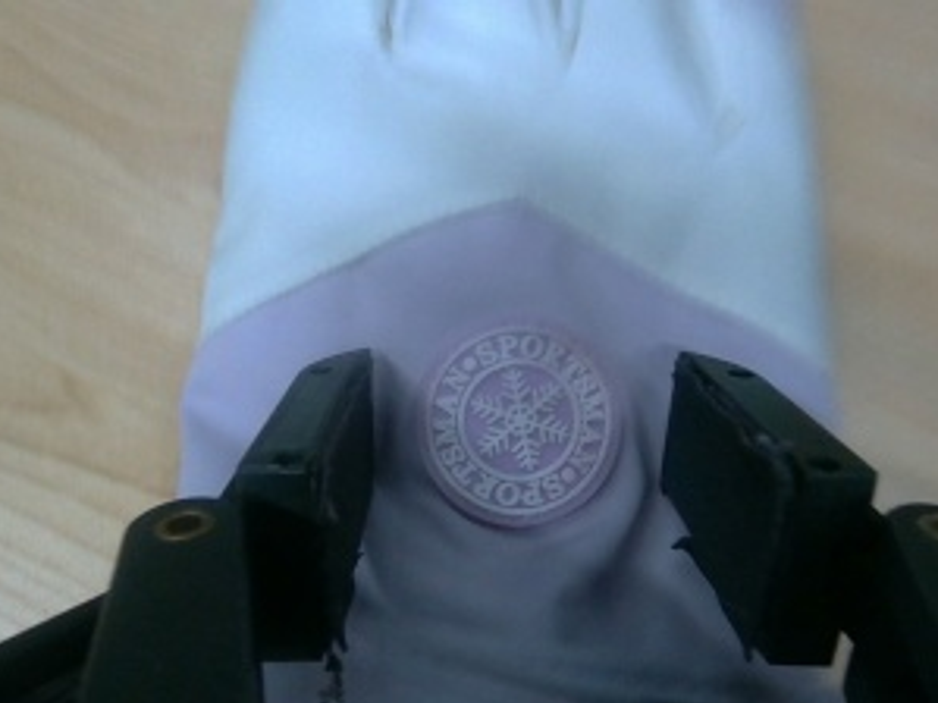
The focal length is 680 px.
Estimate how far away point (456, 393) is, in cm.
11.2
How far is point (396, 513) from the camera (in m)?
0.107
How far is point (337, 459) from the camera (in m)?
0.080
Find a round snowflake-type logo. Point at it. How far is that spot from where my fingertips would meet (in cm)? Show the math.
Where the fingertips would meet: at (507, 416), depth ≈ 11.2 cm
Round snowflake-type logo: at (522, 422), depth ≈ 11.1 cm
Ahead = object depth - fingertip depth = 11.1 - 11.2 = -0.1 cm
Right of the fingertips ≈ 0.2 cm
Down from the fingertips ≈ 0.1 cm
Straight-line distance = √(ahead² + right² + down²) = √((-0.1)² + 0.2² + 0.1²) = 0.2 cm
